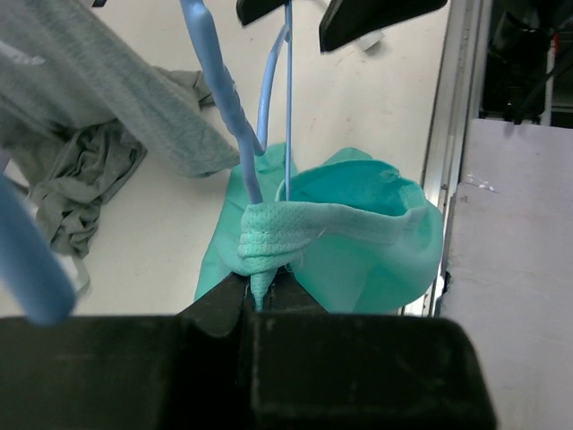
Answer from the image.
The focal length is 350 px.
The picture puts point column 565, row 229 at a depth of 38.1 centimetres.
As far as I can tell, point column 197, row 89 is 53.6 centimetres from the camera.
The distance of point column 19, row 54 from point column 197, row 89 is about 23.1 centimetres.
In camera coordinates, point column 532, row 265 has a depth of 37.7 centimetres.
